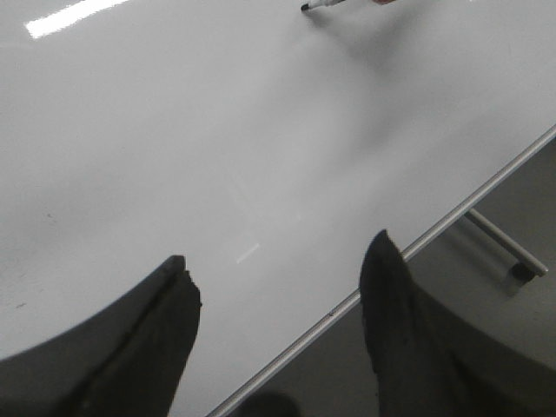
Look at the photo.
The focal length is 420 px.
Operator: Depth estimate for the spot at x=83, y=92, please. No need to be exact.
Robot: 31 cm.
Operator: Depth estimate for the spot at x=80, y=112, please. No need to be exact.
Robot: 31 cm.
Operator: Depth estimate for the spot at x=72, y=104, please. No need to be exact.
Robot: 31 cm.
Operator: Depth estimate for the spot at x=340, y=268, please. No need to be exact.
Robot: 48 cm.
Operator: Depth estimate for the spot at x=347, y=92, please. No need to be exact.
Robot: 42 cm.
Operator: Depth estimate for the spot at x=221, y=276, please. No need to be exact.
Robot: 40 cm.
